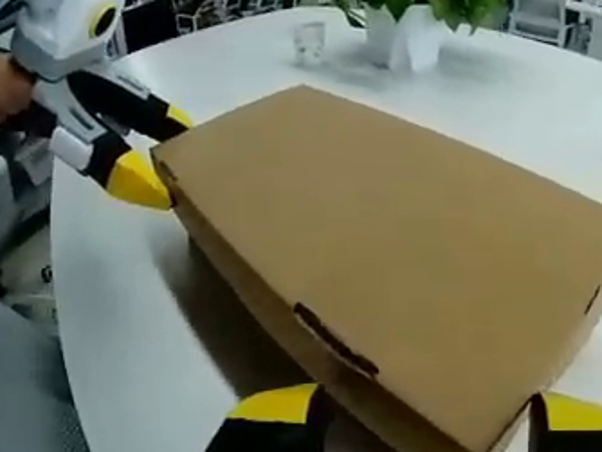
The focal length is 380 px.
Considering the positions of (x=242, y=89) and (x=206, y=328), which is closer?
(x=206, y=328)

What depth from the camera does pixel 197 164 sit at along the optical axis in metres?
0.24

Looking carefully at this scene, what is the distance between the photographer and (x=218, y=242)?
18.5 centimetres

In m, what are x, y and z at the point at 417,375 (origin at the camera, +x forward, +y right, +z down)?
(0.099, 0.031, 0.043)

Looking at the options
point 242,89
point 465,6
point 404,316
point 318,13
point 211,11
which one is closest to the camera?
point 404,316

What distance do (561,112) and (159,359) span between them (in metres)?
0.59

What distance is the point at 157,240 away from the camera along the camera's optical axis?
349 millimetres

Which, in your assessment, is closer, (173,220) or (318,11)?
(173,220)

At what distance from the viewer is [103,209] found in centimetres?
41.2

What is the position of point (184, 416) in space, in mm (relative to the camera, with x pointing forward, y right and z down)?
(209, -80, 114)

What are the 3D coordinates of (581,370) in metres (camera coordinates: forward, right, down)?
(0.174, 0.163, 0.093)

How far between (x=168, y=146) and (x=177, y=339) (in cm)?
13.6

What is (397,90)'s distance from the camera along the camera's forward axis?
559mm

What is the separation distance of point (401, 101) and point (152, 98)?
0.37 m

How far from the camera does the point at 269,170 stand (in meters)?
0.21

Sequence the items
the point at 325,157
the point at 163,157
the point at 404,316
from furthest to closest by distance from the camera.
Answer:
1. the point at 163,157
2. the point at 325,157
3. the point at 404,316

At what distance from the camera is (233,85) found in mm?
686

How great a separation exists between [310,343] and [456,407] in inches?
2.16

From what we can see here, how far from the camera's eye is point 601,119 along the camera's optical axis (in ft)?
1.41

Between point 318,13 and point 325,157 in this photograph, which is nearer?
point 325,157

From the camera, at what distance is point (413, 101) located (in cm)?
52.0

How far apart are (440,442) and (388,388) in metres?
0.02

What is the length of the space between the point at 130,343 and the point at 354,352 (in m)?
0.22
